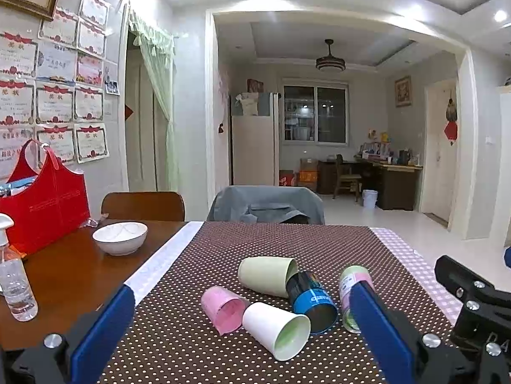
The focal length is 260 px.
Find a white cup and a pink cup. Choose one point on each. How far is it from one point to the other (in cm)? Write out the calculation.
White cup: at (289, 341), depth ≈ 34.9 cm
Pink cup: at (223, 307), depth ≈ 39.2 cm
Offset across the image ≈ 10.8 cm
Depth offset = 39.2 − 34.9 = 4.3 cm
Straight-line distance = √(offset across the image² + depth offset²) = √(10.8² + 4.3²) = 11.6 cm
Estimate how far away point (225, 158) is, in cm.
352.6
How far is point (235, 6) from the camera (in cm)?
204.2
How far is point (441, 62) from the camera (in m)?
2.406
